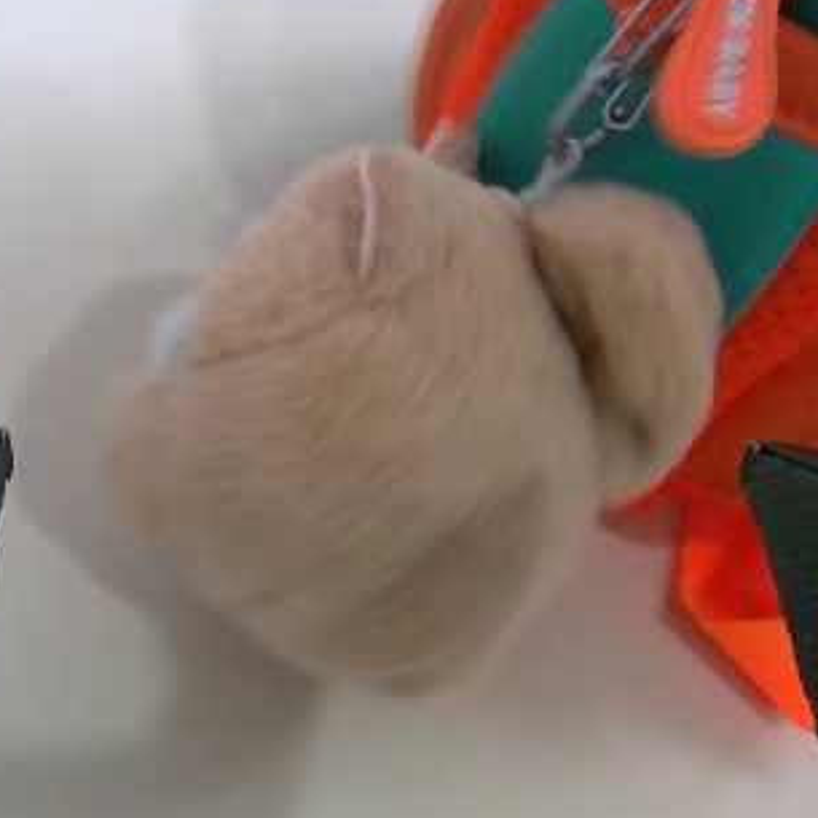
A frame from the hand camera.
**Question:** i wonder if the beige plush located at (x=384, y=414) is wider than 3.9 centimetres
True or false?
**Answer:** True.

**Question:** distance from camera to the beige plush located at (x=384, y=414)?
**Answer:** 12.1 centimetres.

